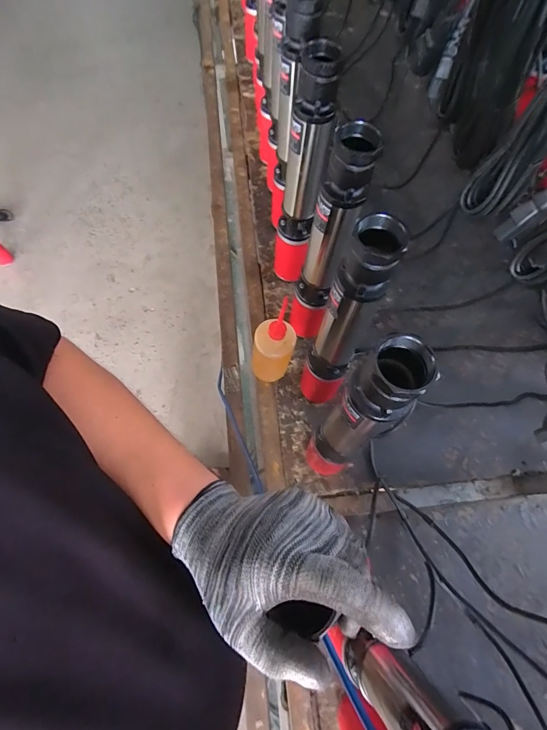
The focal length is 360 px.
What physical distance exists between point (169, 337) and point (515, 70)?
1443mm

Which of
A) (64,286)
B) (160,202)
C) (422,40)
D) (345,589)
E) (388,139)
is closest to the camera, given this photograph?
(345,589)

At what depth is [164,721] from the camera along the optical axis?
23.8 centimetres

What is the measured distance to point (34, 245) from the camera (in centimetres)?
176.6

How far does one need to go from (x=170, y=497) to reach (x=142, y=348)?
4.634 ft

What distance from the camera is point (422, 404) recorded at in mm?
738

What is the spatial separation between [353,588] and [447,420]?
614 millimetres

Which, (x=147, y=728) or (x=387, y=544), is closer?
(x=147, y=728)

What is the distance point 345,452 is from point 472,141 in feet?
1.56

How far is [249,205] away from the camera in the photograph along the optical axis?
0.92 m

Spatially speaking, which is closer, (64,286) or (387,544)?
(387,544)

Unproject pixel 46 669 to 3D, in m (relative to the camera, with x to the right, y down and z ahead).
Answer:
(-0.114, 0.153, 0.179)

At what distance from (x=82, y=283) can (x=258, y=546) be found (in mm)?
1780

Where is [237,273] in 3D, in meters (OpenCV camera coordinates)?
(-0.172, -0.442, 1.726)

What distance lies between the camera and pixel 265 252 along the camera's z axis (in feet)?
2.86

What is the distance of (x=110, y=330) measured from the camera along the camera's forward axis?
1610 millimetres

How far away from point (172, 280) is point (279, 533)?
1.66m

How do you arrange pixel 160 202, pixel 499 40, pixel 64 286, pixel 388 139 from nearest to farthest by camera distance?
pixel 499 40 → pixel 388 139 → pixel 64 286 → pixel 160 202

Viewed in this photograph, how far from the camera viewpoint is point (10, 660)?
0.546 feet

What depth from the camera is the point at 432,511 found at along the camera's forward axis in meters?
0.66

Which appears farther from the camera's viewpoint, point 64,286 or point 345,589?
point 64,286

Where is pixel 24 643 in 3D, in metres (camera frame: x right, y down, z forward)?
(-0.121, 0.135, 0.174)

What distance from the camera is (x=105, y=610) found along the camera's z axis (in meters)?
0.22
